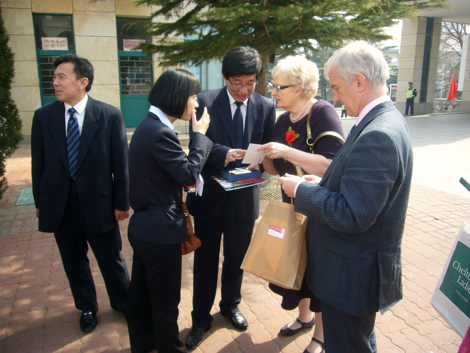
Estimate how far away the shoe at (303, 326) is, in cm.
242.7
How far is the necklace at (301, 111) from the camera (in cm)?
196.3
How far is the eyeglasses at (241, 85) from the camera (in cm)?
200.0
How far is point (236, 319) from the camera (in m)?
2.478
